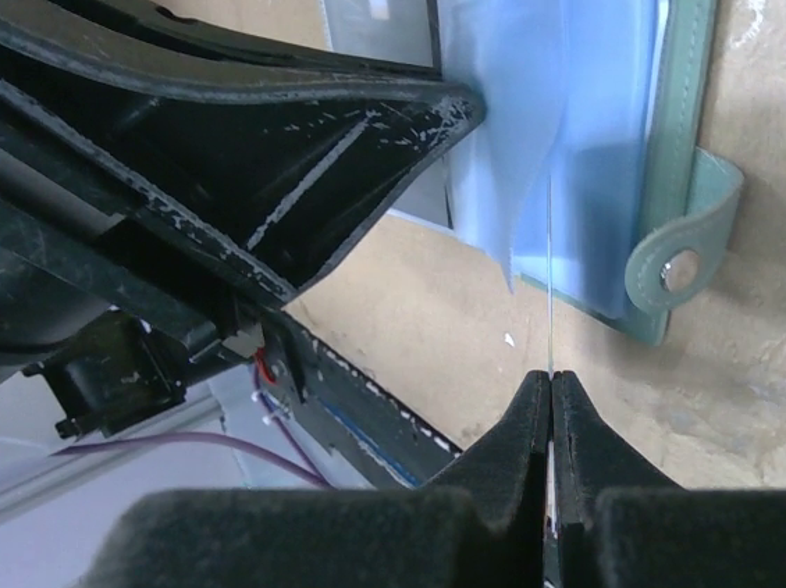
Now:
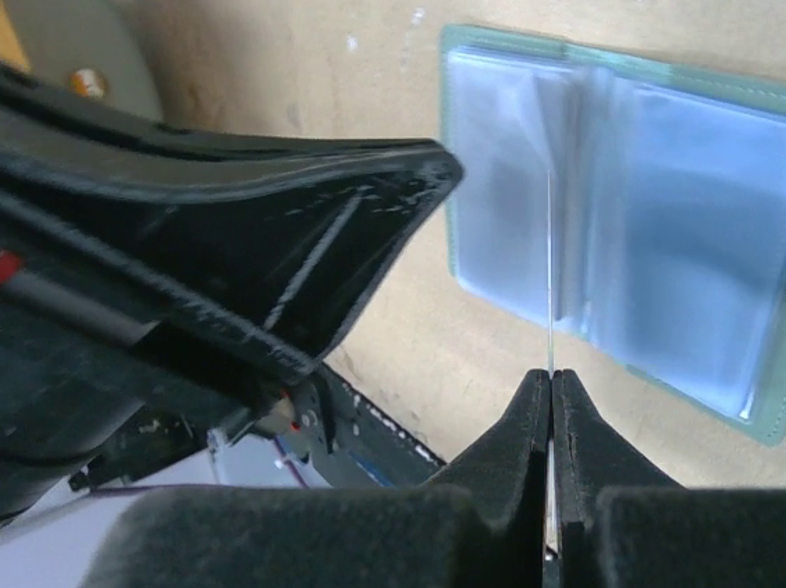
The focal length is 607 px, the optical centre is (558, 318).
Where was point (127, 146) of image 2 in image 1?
moved
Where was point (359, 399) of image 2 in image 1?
[317, 344]
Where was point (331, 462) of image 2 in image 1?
[305, 410]
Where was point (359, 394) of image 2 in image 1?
[316, 338]
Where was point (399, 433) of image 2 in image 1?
[352, 371]
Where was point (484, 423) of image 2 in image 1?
[413, 348]
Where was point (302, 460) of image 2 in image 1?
[286, 415]
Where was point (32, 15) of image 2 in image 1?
out of view
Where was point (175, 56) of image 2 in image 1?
hidden
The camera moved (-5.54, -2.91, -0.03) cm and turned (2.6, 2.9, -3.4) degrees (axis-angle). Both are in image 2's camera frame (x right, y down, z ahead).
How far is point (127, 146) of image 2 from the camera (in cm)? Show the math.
Same point in image 1: it moved, so can't triangulate
Estimated depth ≈ 15.2 cm
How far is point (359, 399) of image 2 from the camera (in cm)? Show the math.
Same point in image 1: (317, 344)
Lens distortion: small
With the camera's turn undone = (317, 344) rotated by (-2.6, -2.9, 3.4) degrees = (278, 357)
Disparity in x = 278 − 359 = -81 px
Pixels from centre = 278 − 558 = -280 px
Depth = (focal length × move right − pixels from centre × move ahead) / disparity = (607 × (-5.54) − (-280) × (-0.03)) / (-81) = (-3362.78 − 8.4) / (-81) = -3371.18 / (-81) = 41.6 cm
